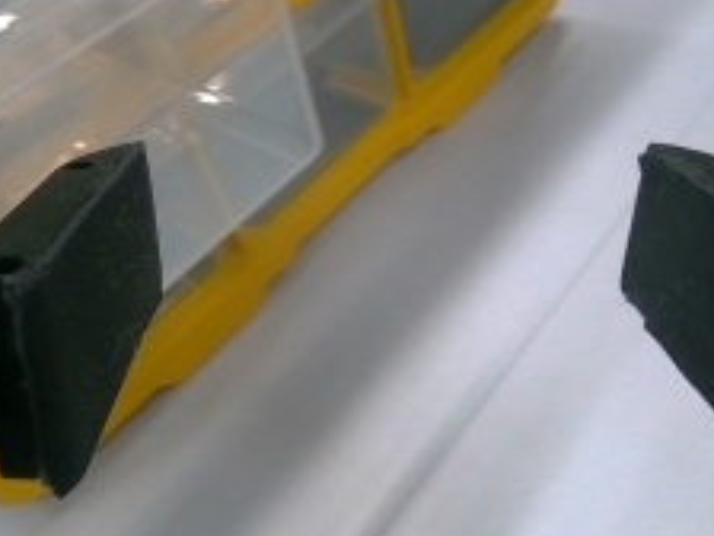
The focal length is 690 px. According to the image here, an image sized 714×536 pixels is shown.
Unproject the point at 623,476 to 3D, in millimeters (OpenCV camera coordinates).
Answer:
(88, 69, 230)

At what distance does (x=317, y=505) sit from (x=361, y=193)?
0.16 meters

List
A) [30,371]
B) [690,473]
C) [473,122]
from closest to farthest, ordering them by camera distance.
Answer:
[30,371] → [690,473] → [473,122]

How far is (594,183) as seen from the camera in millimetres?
323

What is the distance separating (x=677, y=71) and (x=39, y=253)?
0.37 m

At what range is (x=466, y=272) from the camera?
30.3 centimetres

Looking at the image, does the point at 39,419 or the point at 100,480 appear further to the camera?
the point at 100,480

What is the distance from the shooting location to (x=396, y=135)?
348mm

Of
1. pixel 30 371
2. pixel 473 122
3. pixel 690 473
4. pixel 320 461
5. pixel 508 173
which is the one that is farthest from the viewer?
pixel 473 122

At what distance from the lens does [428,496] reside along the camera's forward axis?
0.788ft

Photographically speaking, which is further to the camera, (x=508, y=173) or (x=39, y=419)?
(x=508, y=173)

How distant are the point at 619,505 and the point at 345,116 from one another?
0.671 ft

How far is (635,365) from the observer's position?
256 mm

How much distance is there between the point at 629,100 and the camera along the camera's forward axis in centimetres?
35.7

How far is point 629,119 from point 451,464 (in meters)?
0.20

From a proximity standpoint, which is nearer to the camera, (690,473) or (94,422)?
(94,422)

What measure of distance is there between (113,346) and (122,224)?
0.056ft

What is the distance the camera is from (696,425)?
23.6 cm

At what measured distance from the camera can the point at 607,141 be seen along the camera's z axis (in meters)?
0.34

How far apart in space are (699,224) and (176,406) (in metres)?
0.24

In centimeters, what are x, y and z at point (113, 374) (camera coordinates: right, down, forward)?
(-3.3, 1.5, 9.5)

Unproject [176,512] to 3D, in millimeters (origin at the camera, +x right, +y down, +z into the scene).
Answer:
(-67, 90, 257)

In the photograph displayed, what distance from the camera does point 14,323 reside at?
74mm
